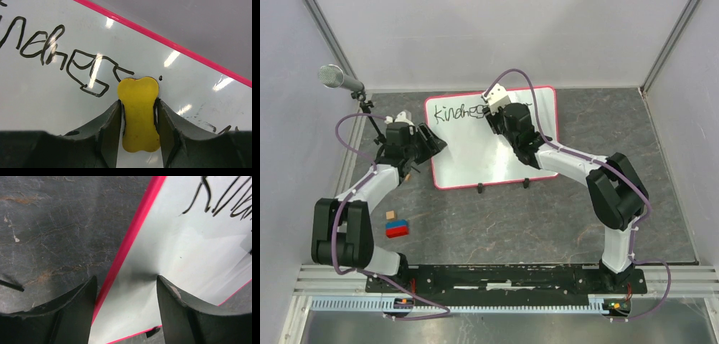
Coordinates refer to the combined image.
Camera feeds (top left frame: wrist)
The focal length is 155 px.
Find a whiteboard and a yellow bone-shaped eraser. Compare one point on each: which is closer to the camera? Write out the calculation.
Whiteboard: pixel (44, 107), depth ≈ 16.1 cm
Yellow bone-shaped eraser: pixel (139, 89), depth ≈ 13.7 cm
Depths: 13.7 < 16.1
Closer: yellow bone-shaped eraser
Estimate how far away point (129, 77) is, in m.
0.150
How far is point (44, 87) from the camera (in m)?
0.157
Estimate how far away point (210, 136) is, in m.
0.069
